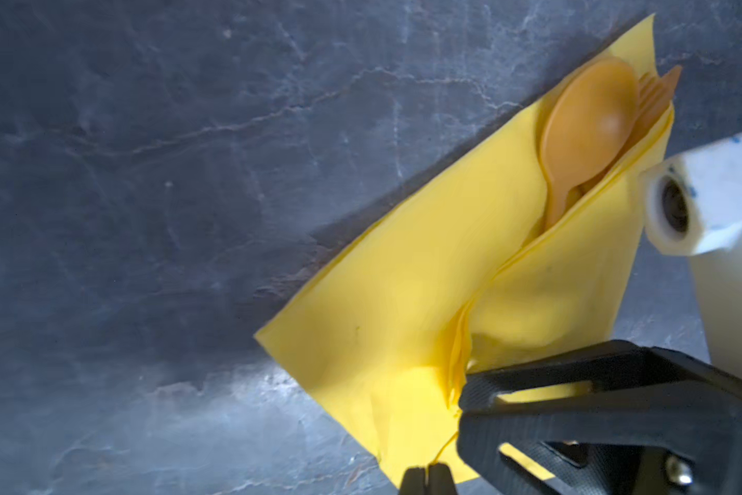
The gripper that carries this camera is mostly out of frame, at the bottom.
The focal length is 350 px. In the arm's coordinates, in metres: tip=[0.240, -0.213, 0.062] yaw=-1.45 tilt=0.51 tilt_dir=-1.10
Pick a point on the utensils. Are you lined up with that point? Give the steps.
Utensils: pixel (591, 116)
Going straight down, the gripper lands at: (358, 398)
Error right in the picture ≈ 0.098 m
Error up in the picture ≈ 0.096 m
Picture right, in the arm's axes = (cos(yaw), sin(yaw)) = (cos(-1.45), sin(-1.45)) = (0.121, -0.993)
Picture up, in the arm's axes = (-sin(yaw), cos(yaw)) = (0.993, 0.121)
Move = error right × picture right + error up × picture up = 0.098 × (0.121, -0.993) + 0.096 × (0.993, 0.121) = (0.107, -0.086) m
Goal = tip + move = (0.240, -0.213) + (0.107, -0.086) = (0.347, -0.299) m
Length of the move = √(0.107² + (-0.086)²) = 0.137 m
Lined up (within 0.02 m)? 0.137 ≥ 0.02, so no
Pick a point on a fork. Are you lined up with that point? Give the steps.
Fork: pixel (651, 96)
Going straight down, the gripper lands at: (358, 398)
Error right in the picture ≈ 0.134 m
Error up in the picture ≈ 0.106 m
Picture right, in the arm's axes = (cos(yaw), sin(yaw)) = (cos(-1.45), sin(-1.45)) = (0.121, -0.993)
Picture up, in the arm's axes = (-sin(yaw), cos(yaw)) = (0.993, 0.121)
Move = error right × picture right + error up × picture up = 0.134 × (0.121, -0.993) + 0.106 × (0.993, 0.121) = (0.121, -0.120) m
Goal = tip + move = (0.240, -0.213) + (0.121, -0.120) = (0.361, -0.333) m
Length of the move = √(0.121² + (-0.120)²) = 0.170 m
Lined up (within 0.02 m)? 0.170 ≥ 0.02, so no
